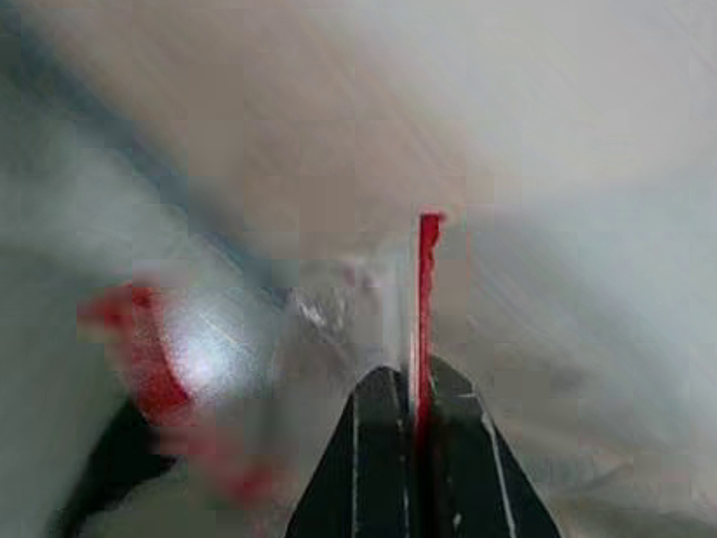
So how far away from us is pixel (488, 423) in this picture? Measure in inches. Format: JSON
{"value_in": 3.1}

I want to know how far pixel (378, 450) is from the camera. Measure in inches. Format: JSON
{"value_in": 3.2}

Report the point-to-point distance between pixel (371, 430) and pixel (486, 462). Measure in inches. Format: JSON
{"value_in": 0.6}

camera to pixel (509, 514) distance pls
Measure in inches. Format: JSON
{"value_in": 2.8}

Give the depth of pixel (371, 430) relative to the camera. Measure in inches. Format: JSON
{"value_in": 3.4}

